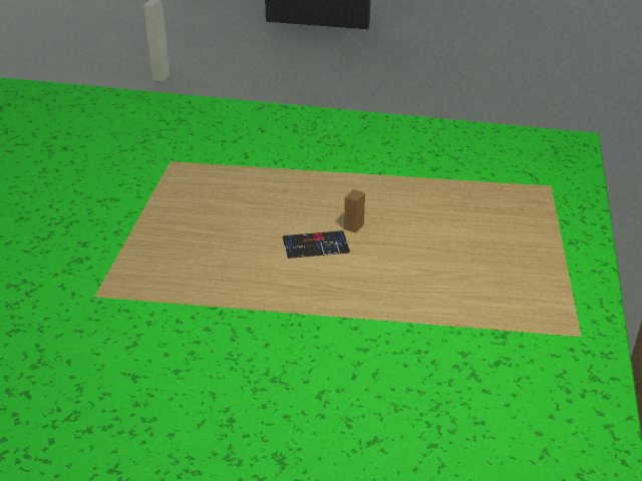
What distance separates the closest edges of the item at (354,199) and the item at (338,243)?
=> 5 mm
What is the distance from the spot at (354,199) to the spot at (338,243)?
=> 63 mm
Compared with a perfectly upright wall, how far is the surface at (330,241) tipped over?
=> 90°
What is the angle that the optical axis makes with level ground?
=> 35°
